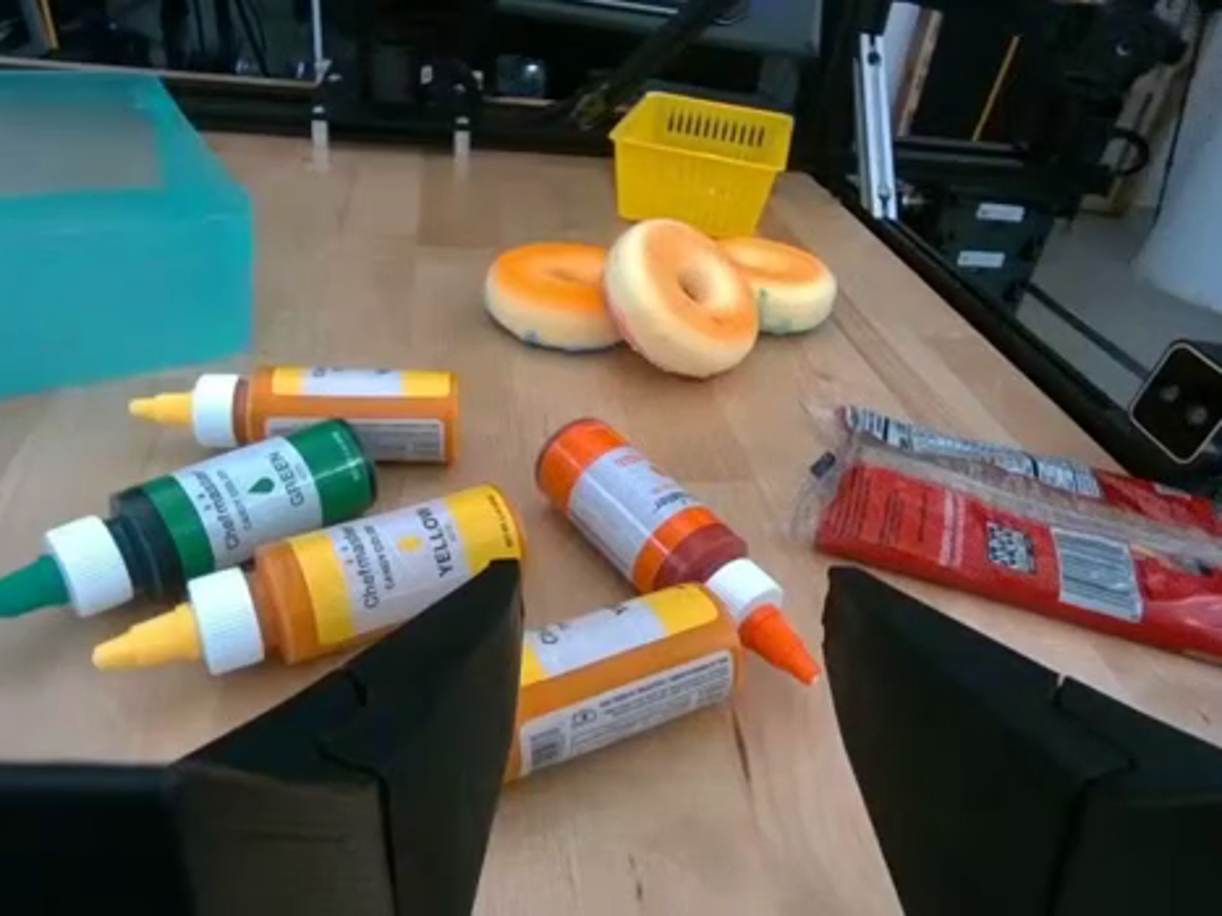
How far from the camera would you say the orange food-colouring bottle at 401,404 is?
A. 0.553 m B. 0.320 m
B.
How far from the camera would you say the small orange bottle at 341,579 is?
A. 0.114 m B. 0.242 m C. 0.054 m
B.
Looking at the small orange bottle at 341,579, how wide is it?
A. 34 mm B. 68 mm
A.
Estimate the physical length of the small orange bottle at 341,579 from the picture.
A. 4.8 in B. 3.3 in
A.
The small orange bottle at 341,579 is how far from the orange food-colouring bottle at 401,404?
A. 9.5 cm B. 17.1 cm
A.
